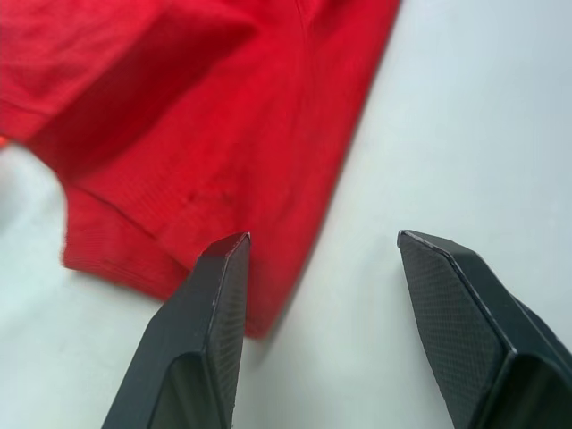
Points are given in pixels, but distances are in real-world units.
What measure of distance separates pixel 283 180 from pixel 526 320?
70 mm

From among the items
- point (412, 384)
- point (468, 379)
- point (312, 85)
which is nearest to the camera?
point (468, 379)

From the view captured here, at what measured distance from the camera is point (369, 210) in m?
0.116

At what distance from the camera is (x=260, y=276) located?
0.099 meters

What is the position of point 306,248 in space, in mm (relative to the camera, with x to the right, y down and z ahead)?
(6, 10, 104)

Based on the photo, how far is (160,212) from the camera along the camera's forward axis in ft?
0.356

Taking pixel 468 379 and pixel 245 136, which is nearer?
pixel 468 379

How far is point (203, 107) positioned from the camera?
0.129 m

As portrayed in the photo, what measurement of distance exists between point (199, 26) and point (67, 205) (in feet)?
0.260

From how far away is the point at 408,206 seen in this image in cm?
11.3

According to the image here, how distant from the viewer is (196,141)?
0.399 feet

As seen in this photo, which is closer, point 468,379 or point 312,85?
point 468,379

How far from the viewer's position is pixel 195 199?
108mm

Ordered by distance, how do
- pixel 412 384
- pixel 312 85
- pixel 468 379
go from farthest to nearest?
pixel 312 85, pixel 412 384, pixel 468 379

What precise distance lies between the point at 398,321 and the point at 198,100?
10.2 centimetres

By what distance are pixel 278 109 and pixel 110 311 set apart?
88 millimetres

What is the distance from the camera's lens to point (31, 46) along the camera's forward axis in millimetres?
159

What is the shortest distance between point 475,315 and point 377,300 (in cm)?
4.2

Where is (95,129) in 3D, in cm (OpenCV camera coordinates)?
(-6.6, -3.0, 12.2)

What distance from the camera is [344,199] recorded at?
118 millimetres

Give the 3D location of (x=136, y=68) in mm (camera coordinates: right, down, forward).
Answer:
(-51, -51, 120)

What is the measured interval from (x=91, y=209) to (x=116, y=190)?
0.036 ft

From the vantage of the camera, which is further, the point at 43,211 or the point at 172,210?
the point at 43,211
